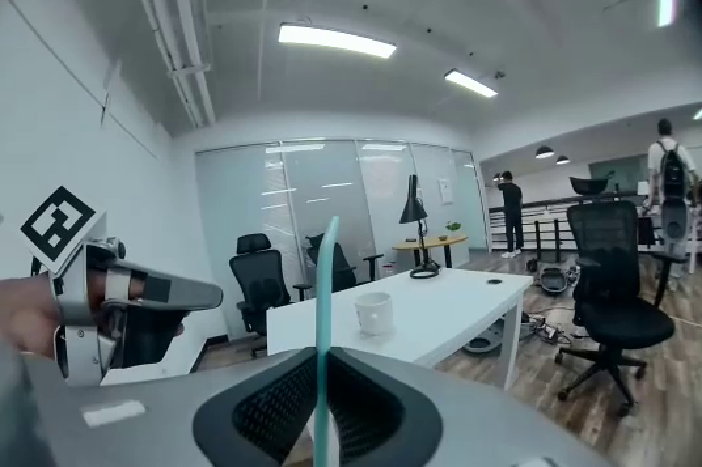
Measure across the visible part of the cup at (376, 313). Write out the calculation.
True span: about 8.5 cm
Opposite edges: (358, 316), (392, 311)
Apparent span = sqrt((392 - 358)^2 + (316 - 311)^2) = 34 px
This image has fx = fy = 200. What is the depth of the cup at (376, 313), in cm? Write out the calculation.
Distance from the camera = focal length * true span / apparent span = 200 * 8.5 / 34 = 50.0 cm
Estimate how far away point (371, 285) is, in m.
0.918
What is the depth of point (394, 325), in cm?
50.6
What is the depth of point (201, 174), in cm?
203.0
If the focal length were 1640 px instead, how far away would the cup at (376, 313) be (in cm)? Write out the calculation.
Distance from the camera = focal length * true span / apparent span = 1640 * 8.5 / 34 = 410.0 cm
